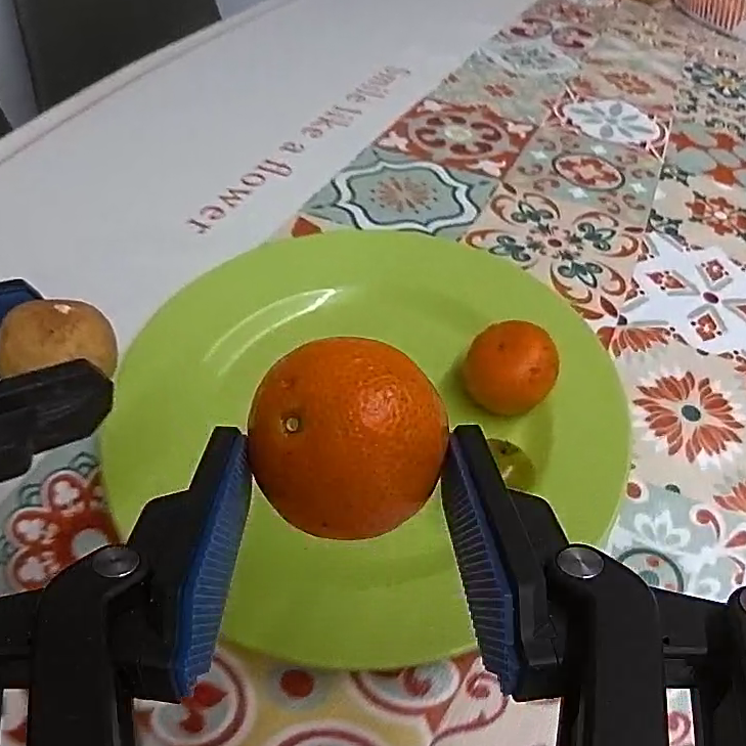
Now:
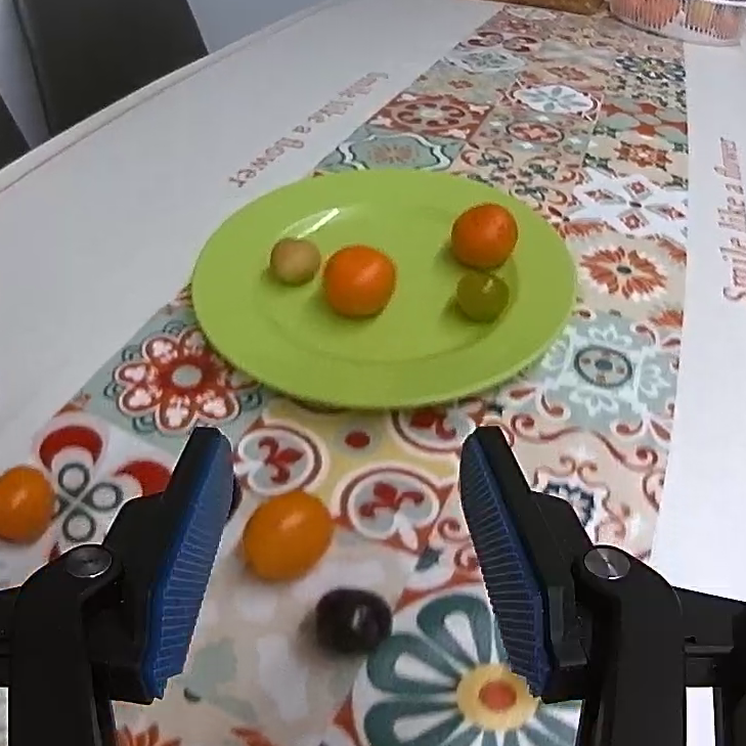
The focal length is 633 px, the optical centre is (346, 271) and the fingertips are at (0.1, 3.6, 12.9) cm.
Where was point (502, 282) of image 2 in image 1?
[528, 455]
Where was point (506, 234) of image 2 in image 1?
[541, 376]
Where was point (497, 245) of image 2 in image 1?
[529, 390]
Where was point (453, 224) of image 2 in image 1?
[473, 342]
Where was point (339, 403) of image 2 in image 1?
[280, 655]
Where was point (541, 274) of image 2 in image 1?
[582, 426]
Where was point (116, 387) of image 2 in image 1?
[8, 543]
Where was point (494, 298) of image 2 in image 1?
[516, 483]
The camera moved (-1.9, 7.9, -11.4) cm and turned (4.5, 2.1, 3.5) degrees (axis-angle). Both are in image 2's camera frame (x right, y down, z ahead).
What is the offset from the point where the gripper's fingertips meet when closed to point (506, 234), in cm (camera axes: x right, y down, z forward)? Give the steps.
Match in image 1: (541, 376)
Lens distortion: small
Without the rotation = (541, 376) rotated by (-4.5, -2.1, -3.5) degrees = (526, 415)
Shift in y = 415 - 234 = 181 px
Pixels from centre = 415 - 271 = 144 px
Depth = (focal length * move down - pixels from centre * move ahead) / shift = (633 * 7.9 - 144 * (-11.4)) / 181 = (5000.7 - (-1641.6)) / 181 = 6642.3 / 181 = 36.7 cm
Right of the camera ~ 9.5 cm
Down from the camera ~ -2.2 cm
Offset = (right, down, depth) - fingertips = (9.5, -2.2, 36.7) - (0.1, 3.6, 12.9) = (9.4, -5.8, 23.8) cm
Is that point where the fingertips would close? no
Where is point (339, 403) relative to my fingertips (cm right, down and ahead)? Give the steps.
Match in image 1: (280, 655)
Lens distortion: too large to triangulate
Depth ~ 27.9 cm
Right of the camera = (x - centre x) * depth / focal length = (339 - 346) * 27.9 / 633 = -0.3 cm
Down from the camera = (y - centre y) * depth / focal length = (403 - 271) * 27.9 / 633 = 5.8 cm
Offset = (right, down, depth) - fingertips = (-0.3, 5.8, 27.9) - (0.1, 3.6, 12.9) = (-0.4, 2.2, 15.0) cm
Is that point where the fingertips would close? no
